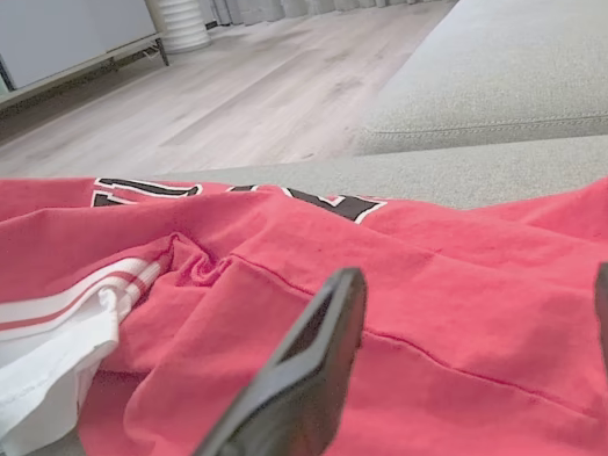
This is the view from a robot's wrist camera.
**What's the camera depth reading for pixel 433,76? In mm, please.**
700 mm.

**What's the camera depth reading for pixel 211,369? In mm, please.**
228 mm.

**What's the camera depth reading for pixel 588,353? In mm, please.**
176 mm.

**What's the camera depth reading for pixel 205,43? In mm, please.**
3556 mm.

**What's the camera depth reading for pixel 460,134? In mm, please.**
597 mm.

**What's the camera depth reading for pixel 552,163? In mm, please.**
365 mm.

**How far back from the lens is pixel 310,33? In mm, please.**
3272 mm from the camera.

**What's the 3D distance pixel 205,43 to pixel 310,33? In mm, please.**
639 mm or so.

